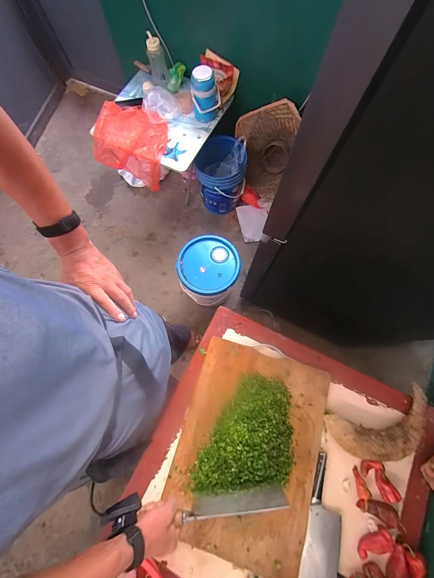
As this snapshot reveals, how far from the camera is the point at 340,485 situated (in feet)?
2.010

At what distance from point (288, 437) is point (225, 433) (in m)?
0.172

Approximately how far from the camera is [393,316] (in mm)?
834

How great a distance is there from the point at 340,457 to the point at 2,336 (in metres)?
0.801

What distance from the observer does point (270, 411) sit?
25.11 inches

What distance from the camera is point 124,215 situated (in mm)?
1749

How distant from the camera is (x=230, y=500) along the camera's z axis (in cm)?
52.9

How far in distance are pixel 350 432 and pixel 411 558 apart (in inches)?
11.60

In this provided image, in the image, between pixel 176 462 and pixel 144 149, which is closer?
pixel 176 462

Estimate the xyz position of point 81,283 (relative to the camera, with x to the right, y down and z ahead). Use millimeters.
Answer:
(-259, -10, 438)

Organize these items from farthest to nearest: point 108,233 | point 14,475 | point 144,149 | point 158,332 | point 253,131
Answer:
1. point 108,233
2. point 253,131
3. point 144,149
4. point 158,332
5. point 14,475

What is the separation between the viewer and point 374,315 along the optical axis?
0.874 m

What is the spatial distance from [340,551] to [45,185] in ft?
3.395

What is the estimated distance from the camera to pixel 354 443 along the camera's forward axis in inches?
23.29

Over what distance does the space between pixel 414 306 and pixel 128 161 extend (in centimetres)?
150.6

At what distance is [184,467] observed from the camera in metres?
0.623

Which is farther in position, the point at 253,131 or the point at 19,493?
the point at 253,131

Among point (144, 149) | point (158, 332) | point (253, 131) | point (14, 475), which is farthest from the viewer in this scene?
point (253, 131)

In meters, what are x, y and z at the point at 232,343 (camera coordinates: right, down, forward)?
(0.048, 0.168, 0.715)

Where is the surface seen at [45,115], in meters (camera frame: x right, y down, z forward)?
(-1.508, -1.531, 1.999)

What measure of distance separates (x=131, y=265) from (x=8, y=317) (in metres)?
1.469

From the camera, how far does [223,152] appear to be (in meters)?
1.547

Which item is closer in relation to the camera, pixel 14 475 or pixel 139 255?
pixel 14 475
